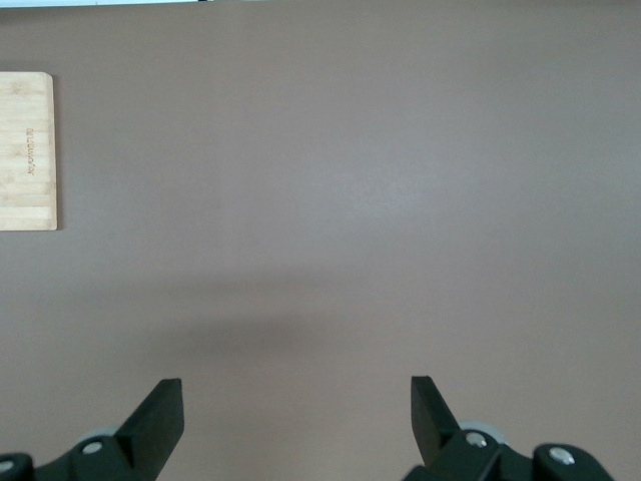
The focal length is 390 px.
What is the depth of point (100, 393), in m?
0.62
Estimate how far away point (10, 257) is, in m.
0.61
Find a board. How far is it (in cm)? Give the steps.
Pixel: (27, 139)
Opposite edges: (28, 72), (28, 229)
Size in the image = 229 - 72 = 157 px
True size ≈ 23.7 cm
Depth = focal length × true size / size in the image = 390 × 23.7 / 157 = 58.9 cm
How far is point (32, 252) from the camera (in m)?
0.61
